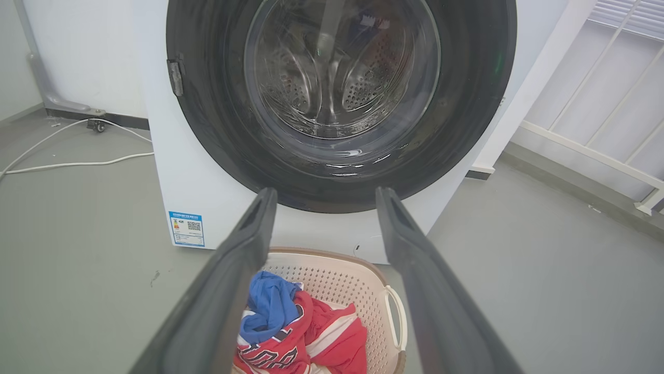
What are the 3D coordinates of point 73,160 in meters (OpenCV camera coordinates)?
(-0.859, -0.068, 0.816)

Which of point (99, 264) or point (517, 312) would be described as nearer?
point (99, 264)

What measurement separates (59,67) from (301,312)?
1.22 m

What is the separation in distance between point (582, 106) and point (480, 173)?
821mm

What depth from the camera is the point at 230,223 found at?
22.32 inches

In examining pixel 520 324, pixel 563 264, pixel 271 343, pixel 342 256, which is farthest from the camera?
pixel 563 264

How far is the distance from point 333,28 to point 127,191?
30.27 inches

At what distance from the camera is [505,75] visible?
1.191 ft

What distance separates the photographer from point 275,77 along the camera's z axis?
0.43 m

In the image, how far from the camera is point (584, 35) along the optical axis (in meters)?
1.29

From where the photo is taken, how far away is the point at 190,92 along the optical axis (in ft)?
1.20

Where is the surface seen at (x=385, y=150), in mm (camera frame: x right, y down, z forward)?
(104, -56, 478)

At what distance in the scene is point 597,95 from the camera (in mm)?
1348

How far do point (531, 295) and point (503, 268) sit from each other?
104 millimetres

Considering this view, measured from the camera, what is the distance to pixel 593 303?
77.5 cm

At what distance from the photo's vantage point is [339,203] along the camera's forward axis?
49.4 centimetres

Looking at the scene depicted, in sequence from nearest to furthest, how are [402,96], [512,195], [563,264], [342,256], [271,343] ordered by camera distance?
1. [271,343]
2. [402,96]
3. [342,256]
4. [563,264]
5. [512,195]

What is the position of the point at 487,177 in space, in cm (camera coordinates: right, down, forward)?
(81.9, -1.4, 130.7)

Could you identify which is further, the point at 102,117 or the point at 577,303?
the point at 102,117

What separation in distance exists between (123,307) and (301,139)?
1.633 ft

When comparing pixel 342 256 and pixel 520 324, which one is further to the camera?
pixel 520 324

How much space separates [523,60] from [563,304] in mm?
796

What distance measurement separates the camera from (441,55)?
37.5 centimetres
